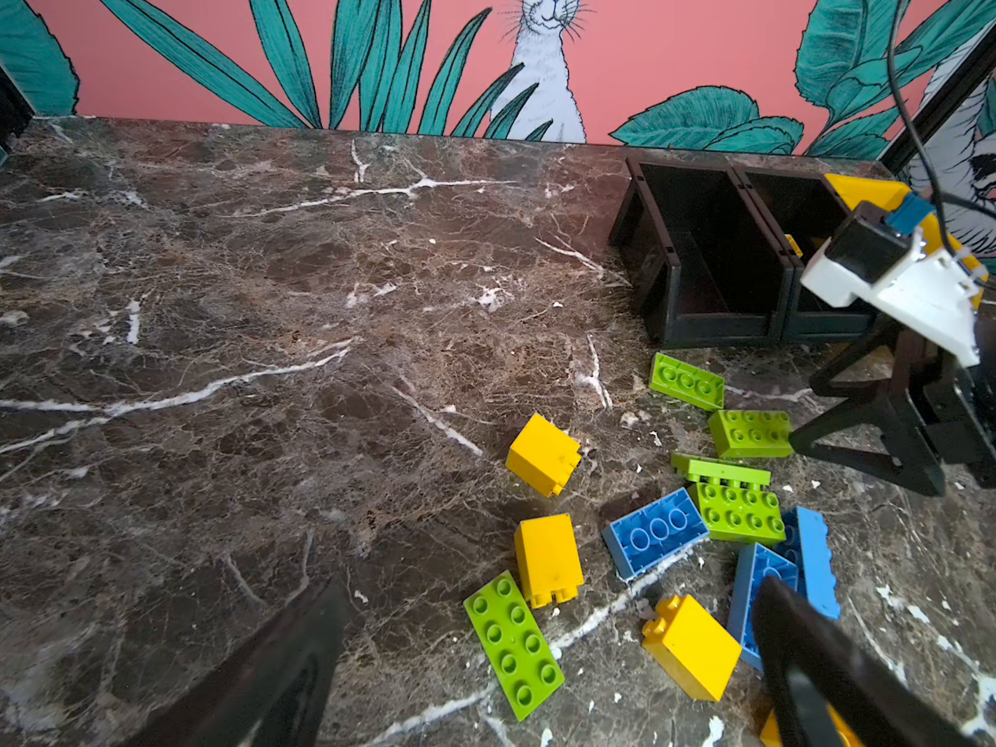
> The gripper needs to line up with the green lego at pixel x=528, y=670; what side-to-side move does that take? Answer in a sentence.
Relative to the jaws, the side-to-side position of the green lego at pixel x=528, y=670 is 0.7 cm to the left.
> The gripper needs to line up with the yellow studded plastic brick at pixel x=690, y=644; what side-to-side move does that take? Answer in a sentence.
Relative to the jaws, the side-to-side position of the yellow studded plastic brick at pixel x=690, y=644 is 8.5 cm to the right.
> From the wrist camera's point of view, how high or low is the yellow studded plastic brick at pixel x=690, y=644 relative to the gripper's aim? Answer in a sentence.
The TCP, moving up or down in the tool frame to center on the yellow studded plastic brick at pixel x=690, y=644, needs to go 15.4 cm down.
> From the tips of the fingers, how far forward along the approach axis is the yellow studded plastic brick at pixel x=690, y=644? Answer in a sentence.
Projected onto the approach axis, the distance from the fingertips to the yellow studded plastic brick at pixel x=690, y=644 comes to 8.3 cm.
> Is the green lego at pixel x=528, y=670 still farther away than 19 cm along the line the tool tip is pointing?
No.
